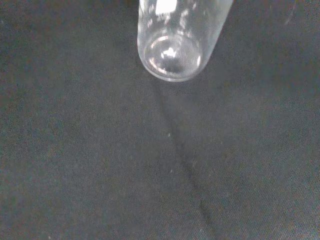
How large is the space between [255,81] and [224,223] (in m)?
0.101

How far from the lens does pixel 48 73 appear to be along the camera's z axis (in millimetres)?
197

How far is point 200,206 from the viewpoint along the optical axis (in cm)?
17.0

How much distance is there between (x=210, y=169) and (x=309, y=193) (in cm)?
6.0

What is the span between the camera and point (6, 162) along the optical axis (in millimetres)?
169

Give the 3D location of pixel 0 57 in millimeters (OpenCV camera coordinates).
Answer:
(-104, -41, 199)

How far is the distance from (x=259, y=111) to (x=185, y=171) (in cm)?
6.7

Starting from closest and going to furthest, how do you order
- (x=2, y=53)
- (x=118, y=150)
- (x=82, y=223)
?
1. (x=82, y=223)
2. (x=118, y=150)
3. (x=2, y=53)

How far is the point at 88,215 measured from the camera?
161 mm

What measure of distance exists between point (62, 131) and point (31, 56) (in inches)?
2.34

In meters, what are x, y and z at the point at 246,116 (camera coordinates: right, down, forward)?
(0.055, -0.002, 0.200)

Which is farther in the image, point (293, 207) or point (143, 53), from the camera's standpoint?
point (143, 53)

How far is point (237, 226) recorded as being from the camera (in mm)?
167

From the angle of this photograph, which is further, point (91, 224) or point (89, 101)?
point (89, 101)

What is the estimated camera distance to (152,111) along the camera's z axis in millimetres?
194

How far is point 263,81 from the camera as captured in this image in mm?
215

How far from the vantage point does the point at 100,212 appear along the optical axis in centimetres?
16.2
